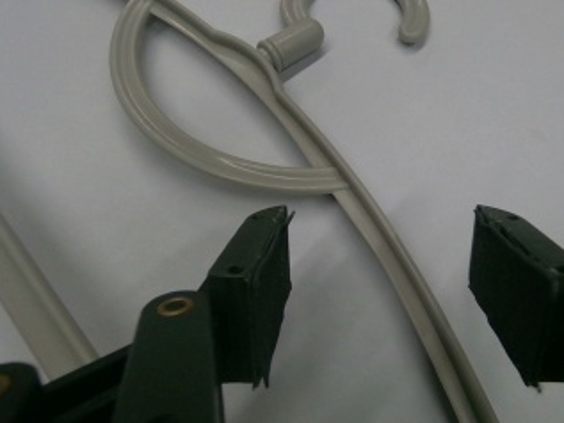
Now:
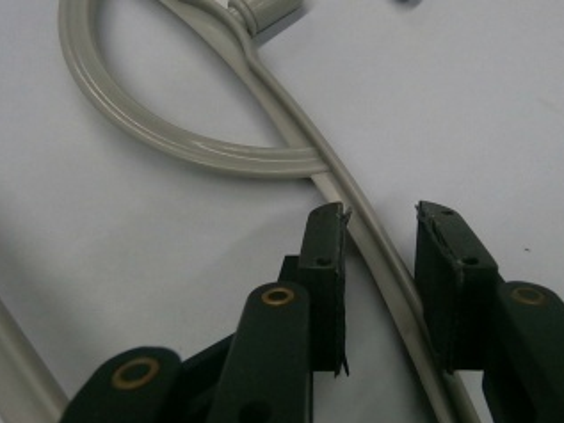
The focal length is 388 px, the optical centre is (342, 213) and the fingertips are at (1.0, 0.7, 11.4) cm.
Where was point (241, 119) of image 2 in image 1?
[265, 142]
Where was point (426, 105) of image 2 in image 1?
[430, 133]
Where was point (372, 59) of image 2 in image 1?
[383, 93]
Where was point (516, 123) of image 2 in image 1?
[511, 149]
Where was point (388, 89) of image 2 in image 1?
[397, 119]
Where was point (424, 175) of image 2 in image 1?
[431, 193]
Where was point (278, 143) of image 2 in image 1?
[301, 163]
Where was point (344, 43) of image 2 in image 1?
[358, 79]
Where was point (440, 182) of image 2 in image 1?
[446, 199]
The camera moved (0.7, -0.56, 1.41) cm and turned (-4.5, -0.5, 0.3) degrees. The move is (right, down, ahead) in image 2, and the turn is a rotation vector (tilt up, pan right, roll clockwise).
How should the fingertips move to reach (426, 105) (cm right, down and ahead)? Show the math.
In image 1: (430, 133)
Lens distortion: small
Corrected for the turn = (430, 133) rotated by (4.5, 0.5, -0.3) degrees = (435, 100)
Disparity in x = 435 − 426 = 9 px, too small to triangulate
Estimated depth ≈ 12.9 cm
Right of the camera = (x − centre x) × depth ÷ focal length = (426 − 342) × 12.9 ÷ 388 = 2.8 cm
Down from the camera = (y − centre y) × depth ÷ focal length = (105 − 213) × 12.9 ÷ 388 = -3.6 cm
From the fingertips = (right, down, depth) − fingertips = (2.8, -3.6, 12.9) − (1.0, 0.7, 11.4) = (1.8, -4.3, 1.5) cm
Between the fingers? no
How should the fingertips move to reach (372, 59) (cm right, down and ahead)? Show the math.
In image 1: (383, 93)
Lens distortion: small
Corrected for the turn = (383, 93) rotated by (4.5, 0.5, -0.3) degrees = (387, 58)
Disparity in x = 387 − 372 = 15 px
Pixels from centre = 387 − 342 = 45 px
Depth = (focal length × move right − pixels from centre × move ahead) ÷ disparity = (388 × 0.7 − 45 × 1.41) ÷ 15 = (271.6 − 63.45) ÷ 15 = 208.15 ÷ 15 = 13.9 cm
Right of the camera = (x − centre x) × depth ÷ focal length = (372 − 342) × 13.9 ÷ 388 = 1.1 cm
Down from the camera = (y − centre y) × depth ÷ focal length = (59 − 213) × 13.9 ÷ 388 = -5.5 cm
From the fingertips = (right, down, depth) − fingertips = (1.1, -5.5, 13.9) − (1.0, 0.7, 11.4) = (0.1, -6.2, 2.5) cm
Between the fingers? no
